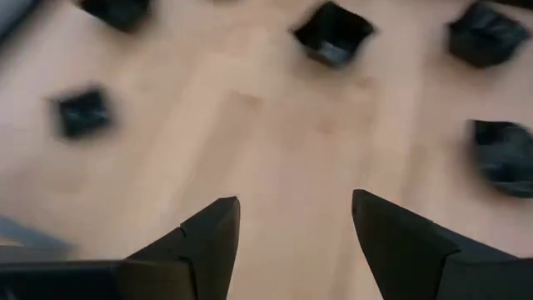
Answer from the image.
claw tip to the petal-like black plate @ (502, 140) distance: 32 centimeters
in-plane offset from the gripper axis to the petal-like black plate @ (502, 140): right: 25 centimeters, down: 3 centimeters
